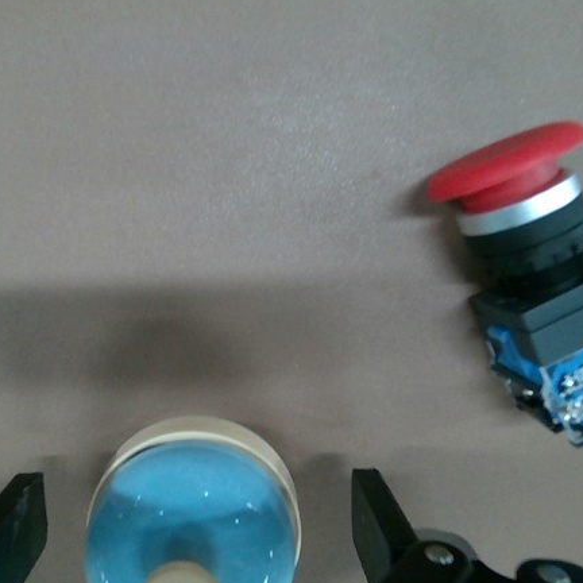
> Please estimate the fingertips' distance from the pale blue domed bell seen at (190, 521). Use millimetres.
31 millimeters.
